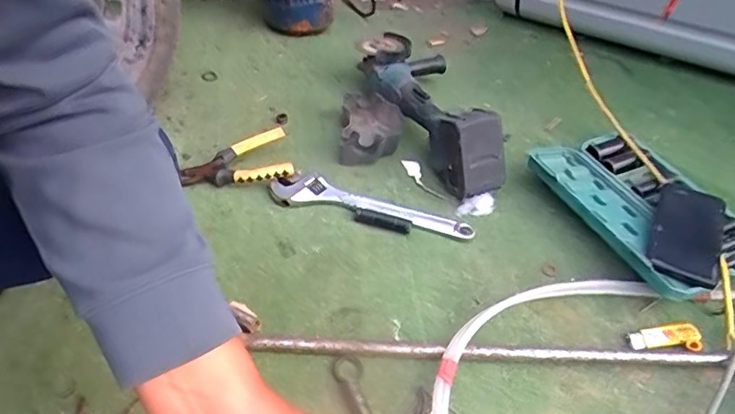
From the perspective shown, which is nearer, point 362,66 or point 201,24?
point 362,66

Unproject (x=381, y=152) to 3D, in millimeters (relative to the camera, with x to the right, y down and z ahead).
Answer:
(23, -87, 867)

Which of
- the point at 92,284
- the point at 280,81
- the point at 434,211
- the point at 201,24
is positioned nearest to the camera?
the point at 92,284

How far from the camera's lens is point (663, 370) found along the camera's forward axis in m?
0.613

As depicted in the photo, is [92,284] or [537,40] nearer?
[92,284]

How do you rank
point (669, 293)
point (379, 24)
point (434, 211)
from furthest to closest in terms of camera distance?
point (379, 24), point (434, 211), point (669, 293)

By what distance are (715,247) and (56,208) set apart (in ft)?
2.538

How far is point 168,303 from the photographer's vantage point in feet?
1.093

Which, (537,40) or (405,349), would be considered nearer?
(405,349)

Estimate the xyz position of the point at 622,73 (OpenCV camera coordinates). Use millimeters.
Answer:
(538, -282, 1145)

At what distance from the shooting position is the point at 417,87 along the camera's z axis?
93.9 centimetres

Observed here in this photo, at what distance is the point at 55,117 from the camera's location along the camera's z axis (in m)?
0.335

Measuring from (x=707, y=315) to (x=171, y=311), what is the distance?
25.26 inches

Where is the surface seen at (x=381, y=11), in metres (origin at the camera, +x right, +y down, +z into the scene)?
(0.036, -0.493, 1.370)

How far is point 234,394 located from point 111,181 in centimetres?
15.0

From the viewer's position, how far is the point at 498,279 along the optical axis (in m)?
0.708

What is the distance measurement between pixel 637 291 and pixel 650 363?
103mm

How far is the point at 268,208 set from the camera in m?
0.770

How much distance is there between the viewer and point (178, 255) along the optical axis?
1.120 ft

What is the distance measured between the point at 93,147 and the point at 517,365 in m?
0.480

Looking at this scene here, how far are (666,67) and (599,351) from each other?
76.5 cm

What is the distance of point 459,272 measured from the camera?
2.345 ft

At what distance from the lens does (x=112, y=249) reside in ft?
1.076
